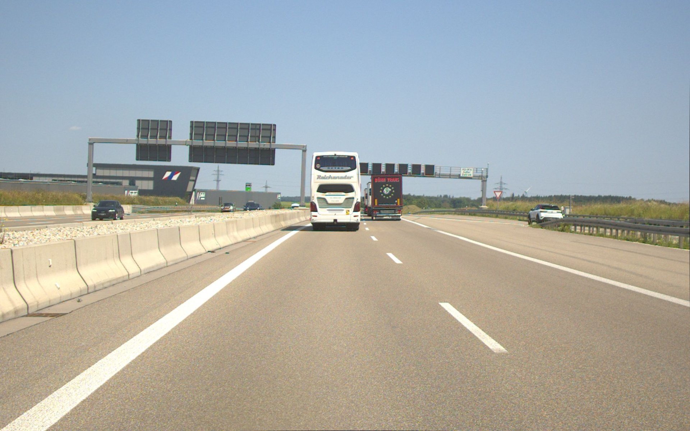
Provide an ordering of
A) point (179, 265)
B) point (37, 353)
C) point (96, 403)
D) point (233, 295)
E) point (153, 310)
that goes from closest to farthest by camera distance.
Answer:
point (96, 403), point (37, 353), point (153, 310), point (233, 295), point (179, 265)

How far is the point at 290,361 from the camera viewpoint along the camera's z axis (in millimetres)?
11601

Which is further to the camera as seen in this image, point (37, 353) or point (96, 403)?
point (37, 353)

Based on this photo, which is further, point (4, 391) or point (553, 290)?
point (553, 290)

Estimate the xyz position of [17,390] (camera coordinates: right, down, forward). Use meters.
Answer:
(-2.55, 1.40, 9.66)

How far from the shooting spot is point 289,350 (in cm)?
1235

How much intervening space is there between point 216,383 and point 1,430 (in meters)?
2.42

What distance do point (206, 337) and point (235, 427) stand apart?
543cm

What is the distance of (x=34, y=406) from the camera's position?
8.96 metres

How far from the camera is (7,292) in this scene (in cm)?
1529

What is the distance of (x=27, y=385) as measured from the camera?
32.3 ft

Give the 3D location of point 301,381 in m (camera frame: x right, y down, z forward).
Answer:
(-0.34, 1.42, 10.31)

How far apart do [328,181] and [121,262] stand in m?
38.9

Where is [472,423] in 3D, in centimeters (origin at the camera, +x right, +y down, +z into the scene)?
(88, 144, 838)

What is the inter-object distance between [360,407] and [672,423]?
2.21 m

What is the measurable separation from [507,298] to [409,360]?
25.4 ft

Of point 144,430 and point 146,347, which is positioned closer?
point 144,430

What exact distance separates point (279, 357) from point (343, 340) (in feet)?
5.37

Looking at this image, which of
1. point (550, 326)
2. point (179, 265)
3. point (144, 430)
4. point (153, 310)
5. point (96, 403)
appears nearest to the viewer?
point (144, 430)

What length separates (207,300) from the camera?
1833 cm

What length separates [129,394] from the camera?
9540 millimetres

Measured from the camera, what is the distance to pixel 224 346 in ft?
41.3

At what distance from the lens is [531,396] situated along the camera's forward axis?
31.7ft
